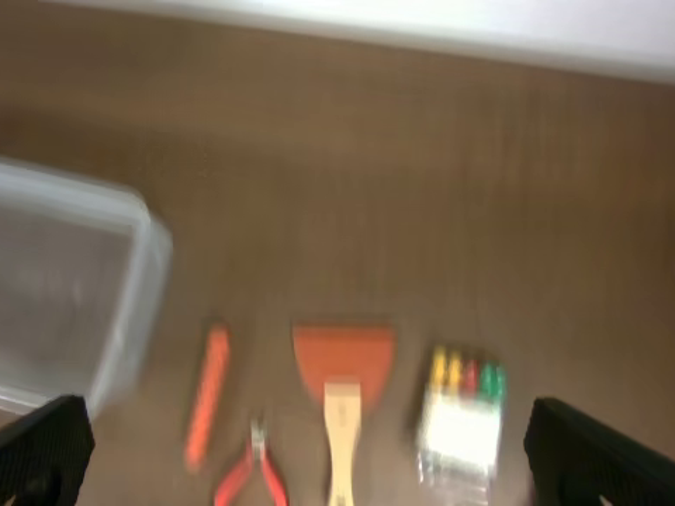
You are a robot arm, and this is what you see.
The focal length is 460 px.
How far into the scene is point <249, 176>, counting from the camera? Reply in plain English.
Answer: Roughly 48.2 cm.
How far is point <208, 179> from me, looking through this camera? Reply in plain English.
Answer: Somewhere near 48.1 cm.
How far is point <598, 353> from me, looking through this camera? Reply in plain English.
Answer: The camera is 45.6 cm from point <598, 353>.
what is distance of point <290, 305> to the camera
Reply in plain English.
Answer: 45.9 cm, roughly.
